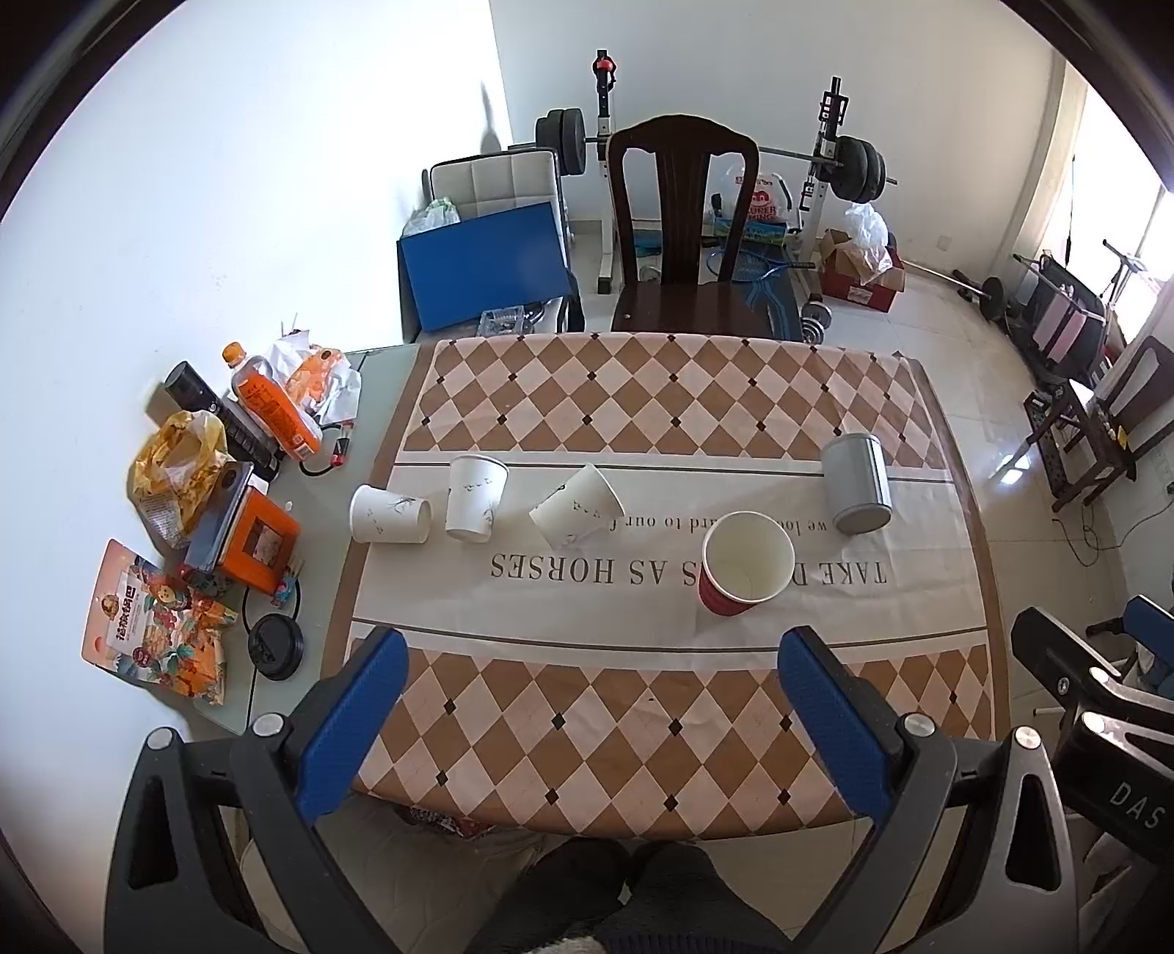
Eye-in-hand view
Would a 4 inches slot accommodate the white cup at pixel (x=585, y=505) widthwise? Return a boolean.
True

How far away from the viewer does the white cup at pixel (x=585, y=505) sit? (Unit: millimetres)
Approximately 491 millimetres.

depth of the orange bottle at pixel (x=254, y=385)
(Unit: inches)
Approximately 19.0 inches.

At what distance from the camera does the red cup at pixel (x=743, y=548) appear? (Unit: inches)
Approximately 17.8 inches.

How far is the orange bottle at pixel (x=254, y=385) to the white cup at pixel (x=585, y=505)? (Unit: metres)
Approximately 0.484 metres.

